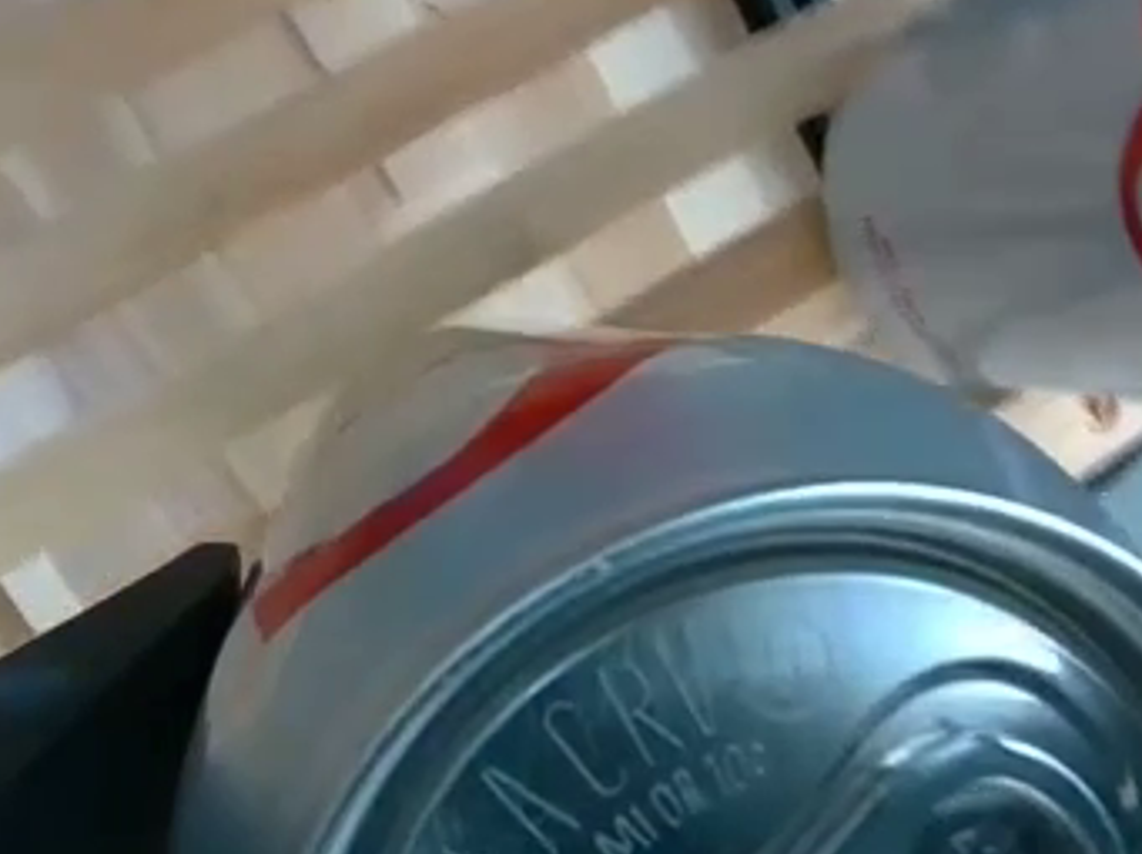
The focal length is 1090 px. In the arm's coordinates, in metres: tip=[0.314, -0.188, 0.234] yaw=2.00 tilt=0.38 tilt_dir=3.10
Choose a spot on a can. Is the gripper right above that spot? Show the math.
Can: at (728, 725)
Spot straight below the gripper: (621, 600)
Gap right in the image ≈ -0.006 m (as if seen from straight overhead; perspective puts the point's pixel right of the landing spot)
Gap up in the image ≈ 0.002 m
Image right, in the arm's axes = (cos(yaw), sin(yaw)) = (cos(2.00), sin(2.00)) = (-0.416, 0.909)
Image up, in the arm's axes = (-sin(yaw), cos(yaw)) = (-0.909, -0.416)
Move = gap right × image right + gap up × image up = -0.006 × (-0.416, 0.909) + 0.002 × (-0.909, -0.416) = (0.001, -0.006) m
Target = tip + move = (0.314, -0.188) + (0.001, -0.006) = (0.315, -0.194) m
Distance to move = √(0.001² + (-0.006)²) = 0.006 m
Lined up (within 0.02 m)? 0.006 < 0.02, so yes
